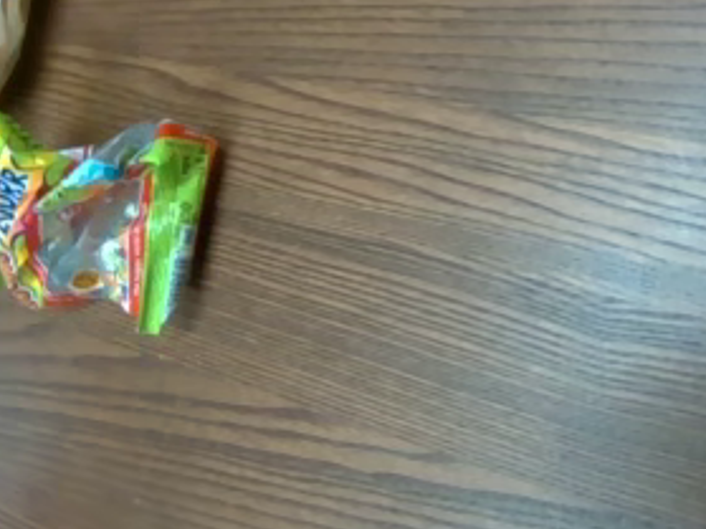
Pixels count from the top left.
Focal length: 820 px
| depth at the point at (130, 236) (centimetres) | 42.3 |
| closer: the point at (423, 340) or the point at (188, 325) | point at (423, 340) |
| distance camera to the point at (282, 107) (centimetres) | 43.2 |
